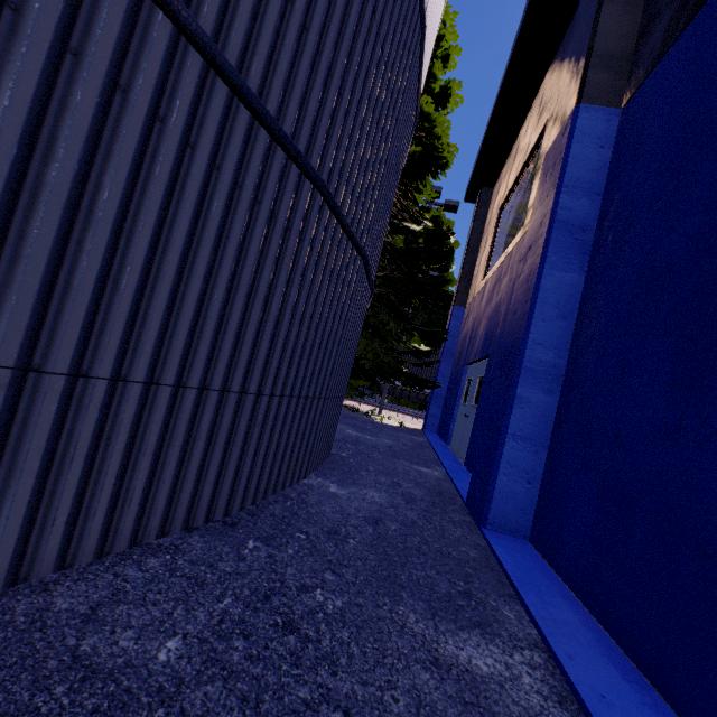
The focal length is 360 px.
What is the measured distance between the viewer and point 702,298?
226 cm

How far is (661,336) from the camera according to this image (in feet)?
8.39

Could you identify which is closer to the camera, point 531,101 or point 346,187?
point 346,187

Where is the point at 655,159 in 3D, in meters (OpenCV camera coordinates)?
(2.64, -1.77, 3.18)

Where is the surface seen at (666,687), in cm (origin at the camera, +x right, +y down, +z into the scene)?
(161, 172, 188)

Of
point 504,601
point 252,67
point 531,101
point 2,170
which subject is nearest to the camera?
point 2,170

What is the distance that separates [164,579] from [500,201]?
517 inches

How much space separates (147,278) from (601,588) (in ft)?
11.7

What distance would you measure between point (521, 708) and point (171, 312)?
2627 millimetres

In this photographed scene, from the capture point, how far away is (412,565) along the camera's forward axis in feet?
9.07

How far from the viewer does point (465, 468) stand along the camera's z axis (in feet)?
24.6

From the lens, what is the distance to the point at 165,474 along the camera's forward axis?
7.24ft

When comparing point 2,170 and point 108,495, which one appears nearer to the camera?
point 2,170

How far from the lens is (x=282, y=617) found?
1.84 meters

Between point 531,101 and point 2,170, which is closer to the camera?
point 2,170

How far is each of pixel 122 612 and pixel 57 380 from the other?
1.09 m

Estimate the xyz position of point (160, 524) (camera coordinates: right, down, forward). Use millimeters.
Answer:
(-1242, 1045, 2252)

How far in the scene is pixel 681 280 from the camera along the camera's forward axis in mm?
2492

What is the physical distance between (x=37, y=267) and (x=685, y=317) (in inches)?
142

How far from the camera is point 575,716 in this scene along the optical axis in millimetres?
1679

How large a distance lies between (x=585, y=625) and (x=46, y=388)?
3.46 meters

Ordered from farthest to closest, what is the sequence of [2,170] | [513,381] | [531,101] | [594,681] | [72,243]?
[531,101], [513,381], [594,681], [72,243], [2,170]

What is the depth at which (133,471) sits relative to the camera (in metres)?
2.02
